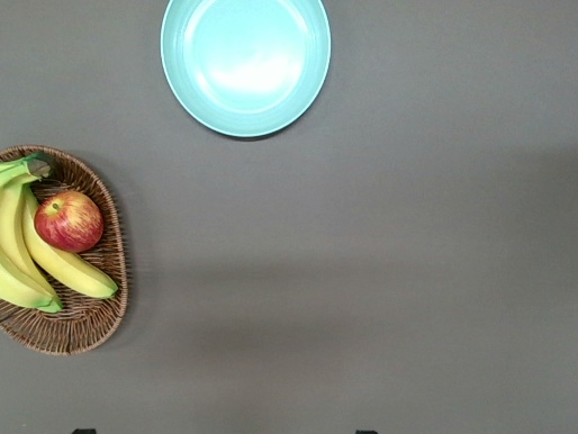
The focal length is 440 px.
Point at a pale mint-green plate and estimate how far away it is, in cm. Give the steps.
Location: (245, 62)
Endpoints: (164, 68), (327, 68)
Size in pixels = 327 - 164 = 163 px
True size ≈ 19.1 cm
Distance = focal length × true size / size in pixels = 440 × 19.1 / 163 = 51.6 cm
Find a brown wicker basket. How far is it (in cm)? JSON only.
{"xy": [86, 323], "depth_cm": 60.6}
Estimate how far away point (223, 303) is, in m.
0.606
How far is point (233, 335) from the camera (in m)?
0.618
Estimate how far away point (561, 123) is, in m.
0.530
